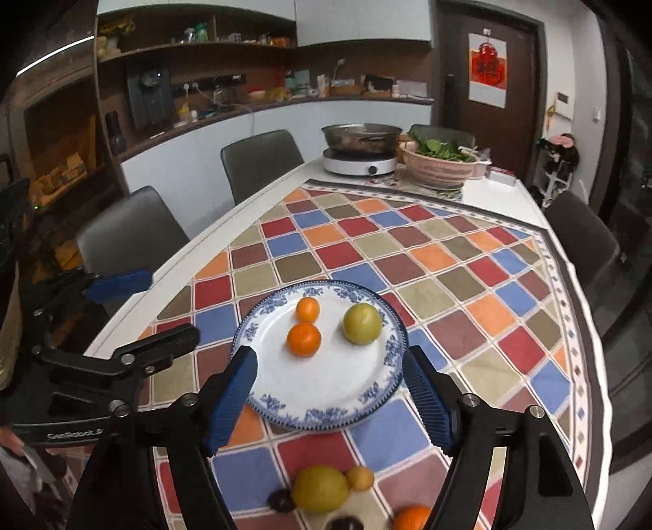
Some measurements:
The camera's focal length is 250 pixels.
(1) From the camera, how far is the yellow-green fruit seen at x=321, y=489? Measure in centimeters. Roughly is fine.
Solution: 15 centimeters
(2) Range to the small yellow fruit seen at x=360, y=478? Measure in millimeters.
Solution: 171 millimeters
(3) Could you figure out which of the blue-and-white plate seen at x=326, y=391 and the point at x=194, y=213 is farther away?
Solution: The point at x=194, y=213
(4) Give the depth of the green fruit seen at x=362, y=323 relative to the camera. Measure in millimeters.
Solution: 284 millimeters
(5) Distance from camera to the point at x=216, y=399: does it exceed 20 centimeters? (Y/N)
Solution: N
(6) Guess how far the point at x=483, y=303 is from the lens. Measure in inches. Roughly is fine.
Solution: 13 inches
